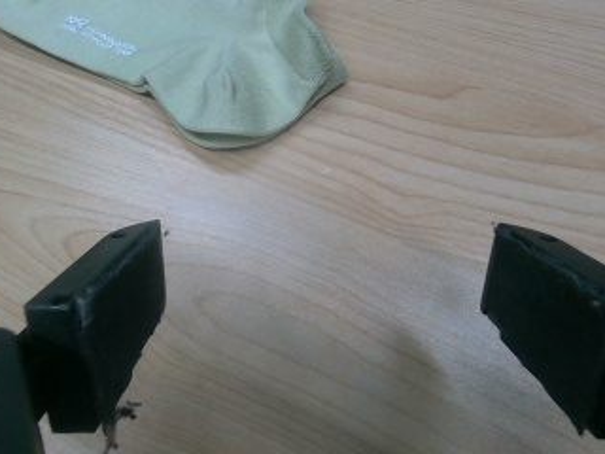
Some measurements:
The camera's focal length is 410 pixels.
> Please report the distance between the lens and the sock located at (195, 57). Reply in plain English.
The sock located at (195, 57) is at a depth of 16.5 centimetres.
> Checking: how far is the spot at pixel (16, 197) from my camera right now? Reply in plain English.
From the viewpoint of this photo, the spot at pixel (16, 197) is 14.0 centimetres away.
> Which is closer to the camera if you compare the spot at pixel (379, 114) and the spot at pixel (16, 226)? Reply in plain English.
Depth-wise, of the spot at pixel (379, 114) and the spot at pixel (16, 226), the nearer is the spot at pixel (16, 226).
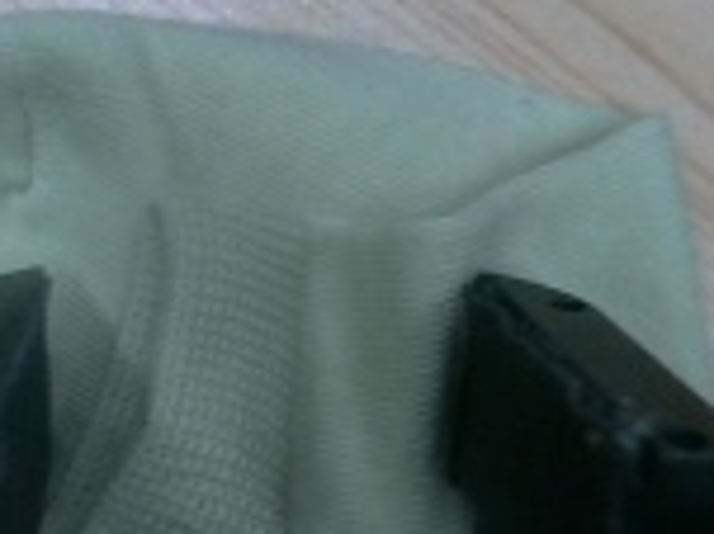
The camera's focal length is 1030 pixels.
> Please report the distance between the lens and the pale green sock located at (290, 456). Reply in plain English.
The pale green sock located at (290, 456) is at a depth of 8.5 centimetres.
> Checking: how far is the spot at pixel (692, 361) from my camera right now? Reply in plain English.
From the viewpoint of this photo, the spot at pixel (692, 361) is 10.5 centimetres away.
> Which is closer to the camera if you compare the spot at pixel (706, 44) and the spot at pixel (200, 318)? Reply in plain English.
Depth-wise, of the spot at pixel (706, 44) and the spot at pixel (200, 318), the nearer is the spot at pixel (200, 318).
